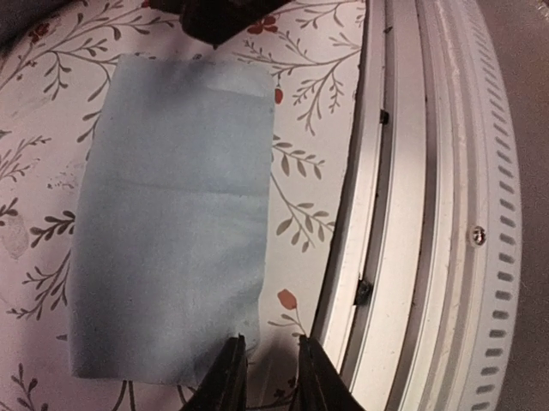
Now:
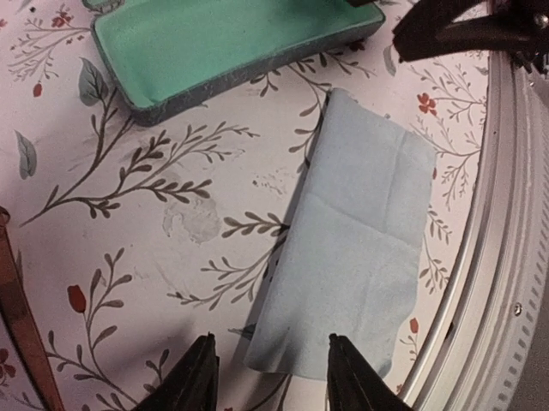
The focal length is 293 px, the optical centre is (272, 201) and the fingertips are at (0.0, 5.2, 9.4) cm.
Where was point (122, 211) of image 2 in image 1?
out of view
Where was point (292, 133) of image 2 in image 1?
[80, 122]
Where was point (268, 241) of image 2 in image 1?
[68, 239]
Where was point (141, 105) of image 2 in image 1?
out of view
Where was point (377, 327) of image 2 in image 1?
[212, 313]
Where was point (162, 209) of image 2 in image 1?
out of view
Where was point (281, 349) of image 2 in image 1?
[100, 351]
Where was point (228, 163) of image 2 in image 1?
[28, 176]
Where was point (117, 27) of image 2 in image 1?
out of view
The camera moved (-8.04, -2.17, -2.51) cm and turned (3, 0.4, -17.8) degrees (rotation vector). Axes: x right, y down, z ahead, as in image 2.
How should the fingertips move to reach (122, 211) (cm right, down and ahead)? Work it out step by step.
In image 1: out of view, so can't triangulate
Depth by eye ≈ 10.5 cm
Right of the camera ≈ -5.9 cm
Down from the camera ≈ 0.4 cm
Offset = (right, down, depth) − fingertips = (-5.9, 0.4, 10.5) − (0.0, 5.2, 9.4) = (-5.9, -4.8, 1.1) cm
Between the fingers? no
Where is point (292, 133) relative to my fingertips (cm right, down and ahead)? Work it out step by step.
In image 1: (80, 122)
Lens distortion: too large to triangulate
Depth by eye ≈ 13.3 cm
Right of the camera = (x − centre x) × depth ÷ focal length = (292 − 272) × 13.3 ÷ 293 = 0.9 cm
Down from the camera = (y − centre y) × depth ÷ focal length = (133 − 201) × 13.3 ÷ 293 = -3.1 cm
Offset = (right, down, depth) − fingertips = (0.9, -3.1, 13.3) − (0.0, 5.2, 9.4) = (0.9, -8.3, 3.9) cm
Between the fingers? no
